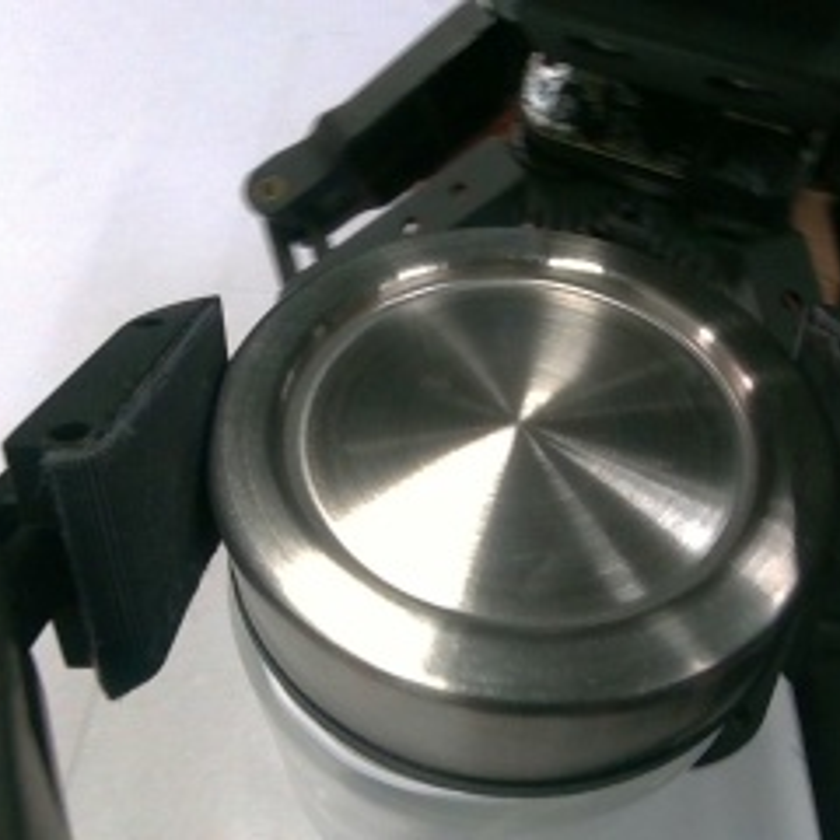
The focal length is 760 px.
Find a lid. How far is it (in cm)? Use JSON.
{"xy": [519, 474], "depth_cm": 8.5}
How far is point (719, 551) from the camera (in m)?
0.080
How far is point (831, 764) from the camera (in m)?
0.227
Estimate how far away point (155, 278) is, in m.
0.291
